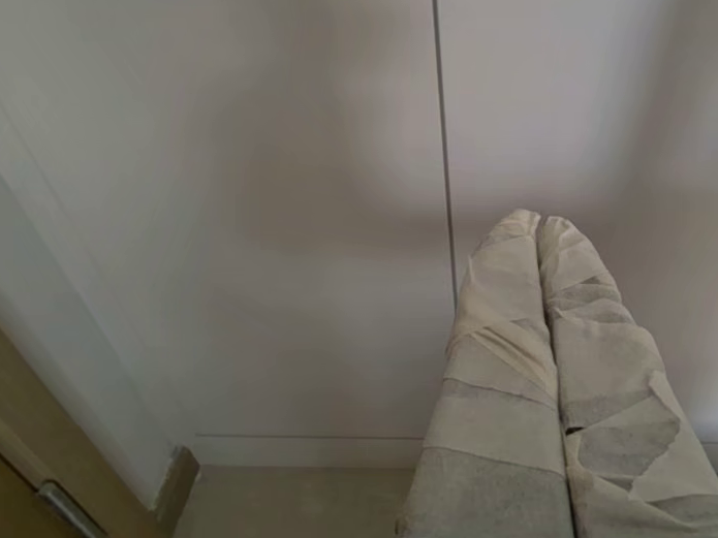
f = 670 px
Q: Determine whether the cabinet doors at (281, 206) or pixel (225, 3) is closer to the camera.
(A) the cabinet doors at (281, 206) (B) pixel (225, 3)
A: B
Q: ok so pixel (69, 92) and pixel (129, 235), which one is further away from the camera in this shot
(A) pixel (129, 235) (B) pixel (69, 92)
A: A
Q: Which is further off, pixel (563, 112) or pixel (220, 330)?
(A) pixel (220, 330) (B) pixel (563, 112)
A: A
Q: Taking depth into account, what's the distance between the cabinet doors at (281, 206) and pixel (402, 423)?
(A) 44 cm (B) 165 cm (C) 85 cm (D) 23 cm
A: A
